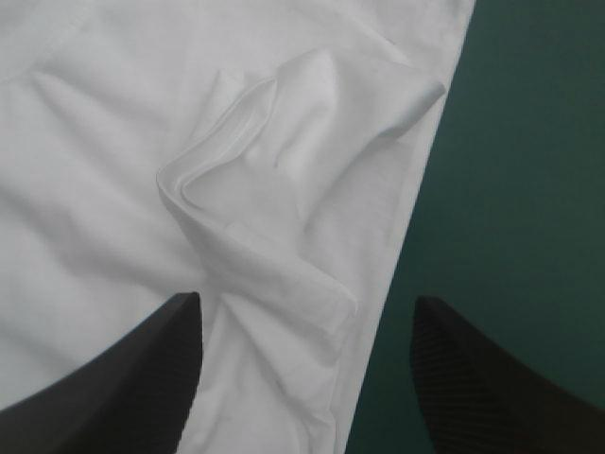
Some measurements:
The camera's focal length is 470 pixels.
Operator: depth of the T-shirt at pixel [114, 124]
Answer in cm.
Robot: 24.8 centimetres
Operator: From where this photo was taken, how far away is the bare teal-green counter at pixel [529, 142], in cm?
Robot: 22.5 centimetres
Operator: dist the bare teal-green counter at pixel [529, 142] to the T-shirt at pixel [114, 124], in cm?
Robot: 20.9 centimetres
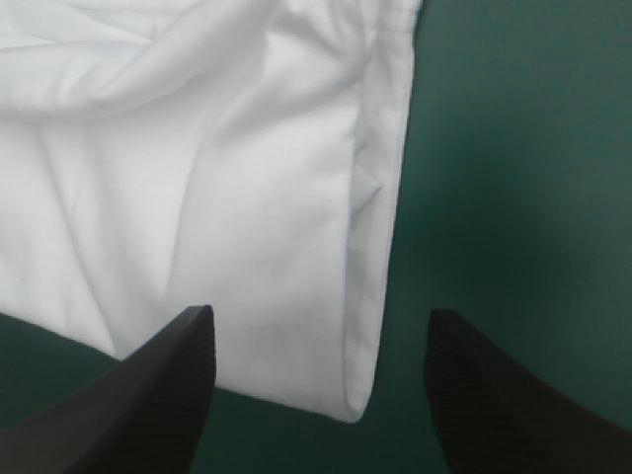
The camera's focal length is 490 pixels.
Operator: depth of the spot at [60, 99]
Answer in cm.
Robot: 18.1 centimetres
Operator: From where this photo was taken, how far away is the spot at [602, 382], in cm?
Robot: 17.1 centimetres
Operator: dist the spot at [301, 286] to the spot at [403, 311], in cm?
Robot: 5.2 centimetres
